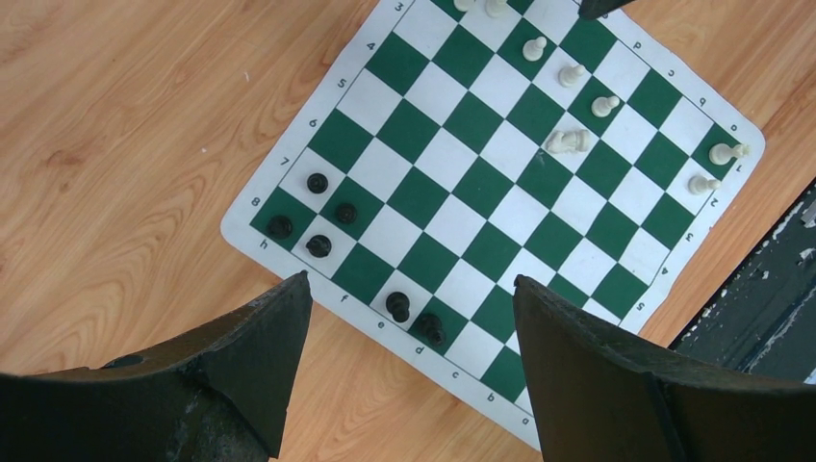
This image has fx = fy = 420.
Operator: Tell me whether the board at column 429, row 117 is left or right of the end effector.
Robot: Right.
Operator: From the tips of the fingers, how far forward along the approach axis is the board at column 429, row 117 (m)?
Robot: Approximately 0.197 m.
